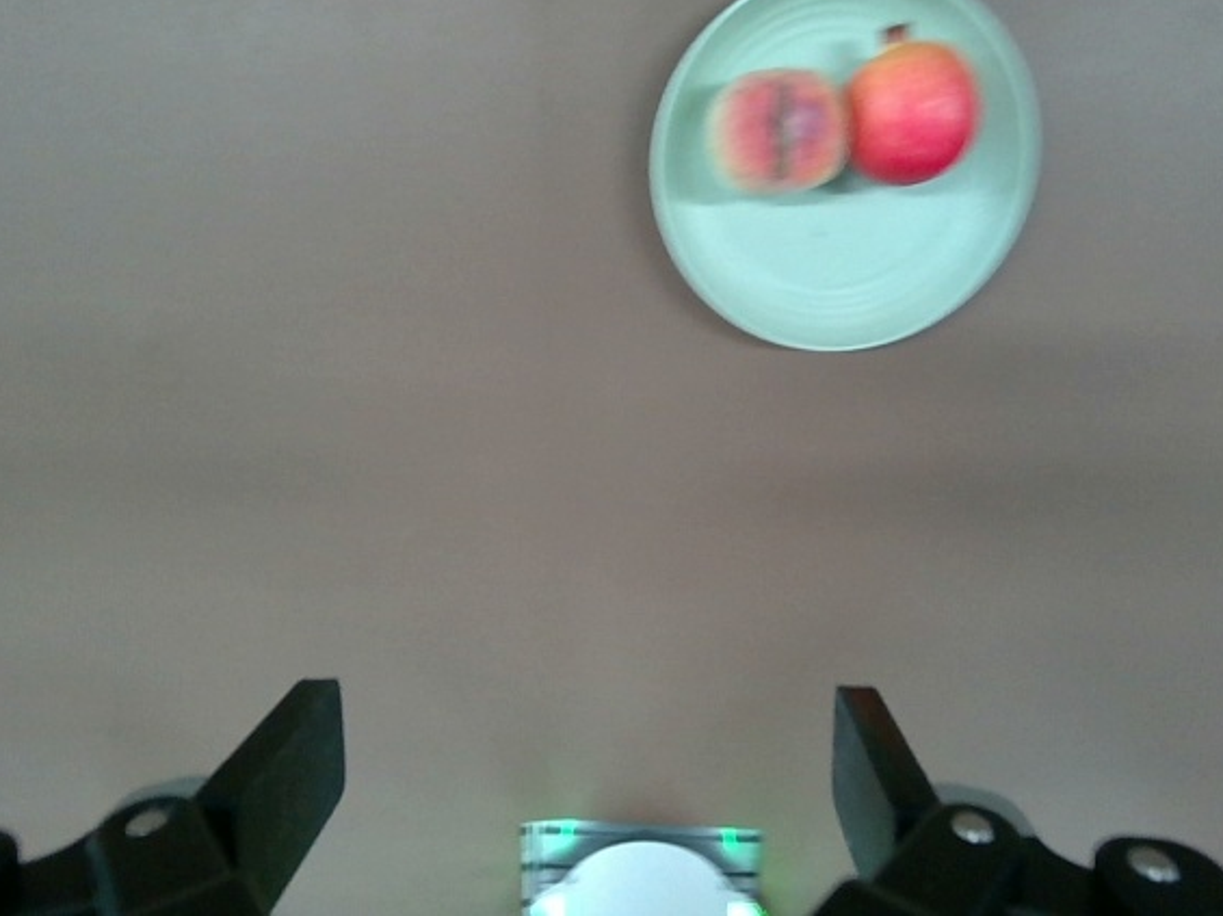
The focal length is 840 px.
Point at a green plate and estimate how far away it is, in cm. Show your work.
Position in the image: (849, 265)
Endpoints: (652, 154), (1037, 154)
Span in the image = 1037 - 652 = 385 px
Actual span ≈ 23.4 cm
Distance from the camera = focal length × actual span / span in the image = 840 × 23.4 / 385 = 51.1 cm
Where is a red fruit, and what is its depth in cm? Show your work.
Position in the image: (912, 98)
Endpoints: (851, 82), (971, 142)
Span in the image = √((971 - 851)² + (142 - 82)²) = 134 px
Actual span ≈ 7.4 cm
Distance from the camera = focal length × actual span / span in the image = 840 × 7.4 / 134 = 46.4 cm
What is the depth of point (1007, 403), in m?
0.56
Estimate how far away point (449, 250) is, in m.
0.54
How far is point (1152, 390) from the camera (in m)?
0.55
